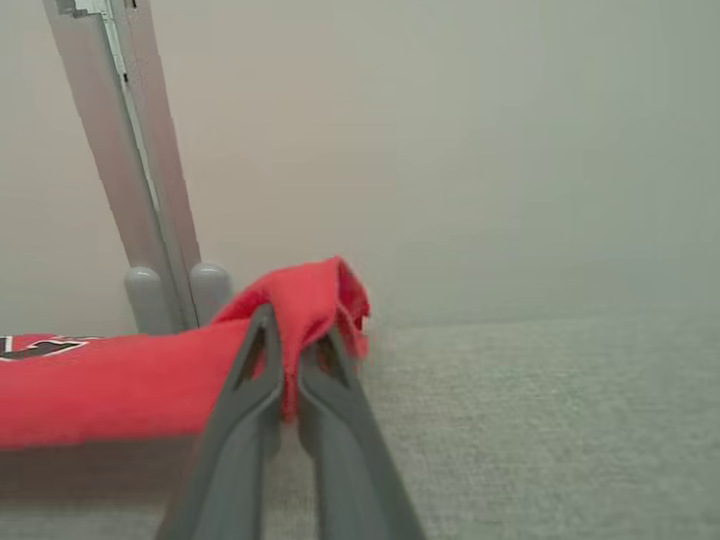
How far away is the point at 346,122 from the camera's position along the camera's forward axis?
37.8cm

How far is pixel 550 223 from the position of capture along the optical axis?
0.455 meters

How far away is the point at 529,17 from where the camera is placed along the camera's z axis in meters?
0.363

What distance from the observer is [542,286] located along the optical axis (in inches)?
19.34

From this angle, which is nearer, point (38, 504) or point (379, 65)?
point (38, 504)

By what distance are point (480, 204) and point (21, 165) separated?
386 mm

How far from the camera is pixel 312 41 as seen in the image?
344mm

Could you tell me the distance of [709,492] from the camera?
0.161 meters

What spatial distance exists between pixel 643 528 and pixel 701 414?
65mm

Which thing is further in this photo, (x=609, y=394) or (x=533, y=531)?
(x=609, y=394)

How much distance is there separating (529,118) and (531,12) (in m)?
0.076

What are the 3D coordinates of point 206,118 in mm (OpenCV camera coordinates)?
(-117, -118, 356)

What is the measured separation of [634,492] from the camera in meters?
0.158

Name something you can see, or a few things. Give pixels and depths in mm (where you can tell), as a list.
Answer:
- plain pale wall [573,106]: 403 mm
- grey metal post [126,145]

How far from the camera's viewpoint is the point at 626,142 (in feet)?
1.398

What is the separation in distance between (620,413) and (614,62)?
0.997 ft

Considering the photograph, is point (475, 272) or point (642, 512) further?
point (475, 272)

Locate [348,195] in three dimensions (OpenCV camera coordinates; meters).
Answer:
(-0.010, -0.063, 0.409)
